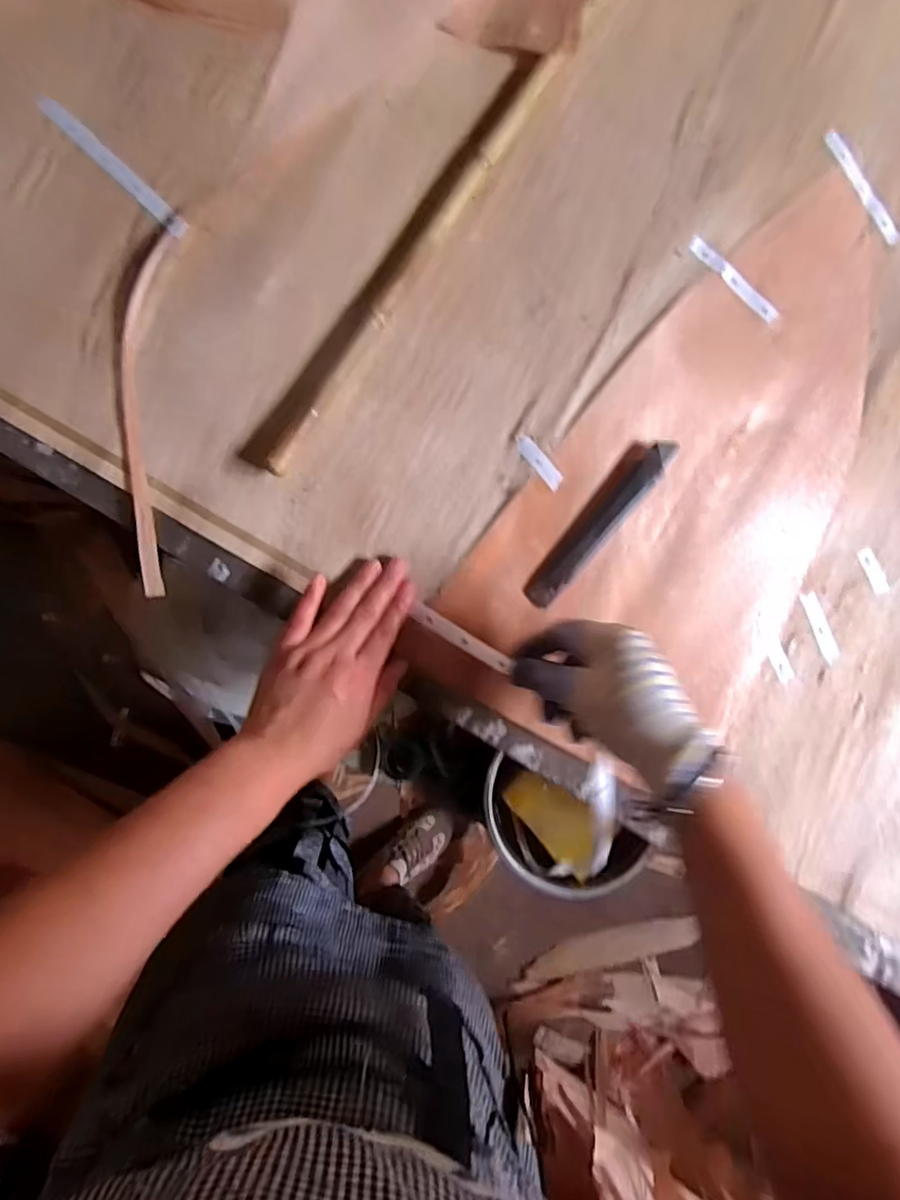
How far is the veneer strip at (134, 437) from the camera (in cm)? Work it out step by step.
Edges: (159, 236), (145, 597)
True size ≈ 26.3 cm
Apparent size = √((159 - 145)² + (597 - 236)²) = 361 px
Focal length ≈ 590 px
Distance = focal length · true size / apparent size = 590 · 26.3 / 361 = 43.0 cm
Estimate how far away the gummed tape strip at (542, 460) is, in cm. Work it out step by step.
Edges: (517, 437), (559, 486)
True size ≈ 4.9 cm
Apparent size = √((559 - 517)² + (486 - 437)²) = 65 px
Distance = focal length · true size / apparent size = 590 · 4.9 / 65 = 44.5 cm
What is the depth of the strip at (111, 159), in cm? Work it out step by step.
Edges: (38, 97), (183, 233)
True size ≈ 14.6 cm
Apparent size = √((183 - 38)² + (233 - 97)²) = 199 px
Distance = focal length · true size / apparent size = 590 · 14.6 / 199 = 43.3 cm
